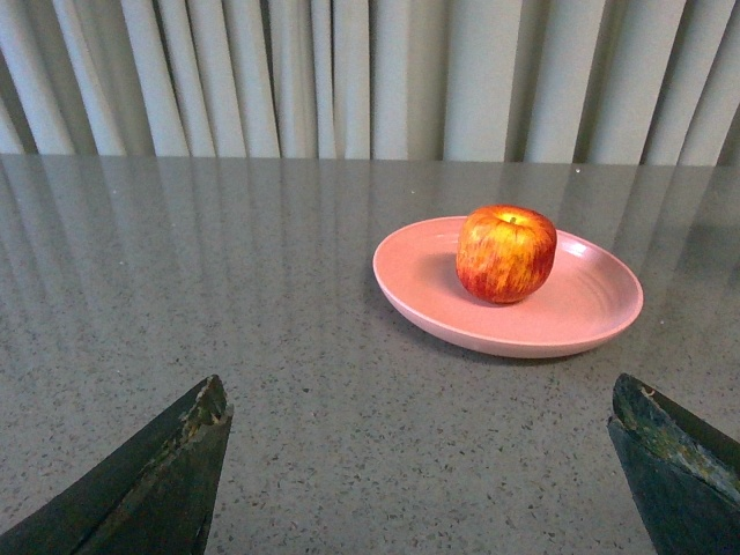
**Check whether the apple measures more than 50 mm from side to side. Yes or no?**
Yes

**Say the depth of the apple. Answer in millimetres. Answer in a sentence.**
Relative to the camera, the apple sits at a depth of 307 mm.

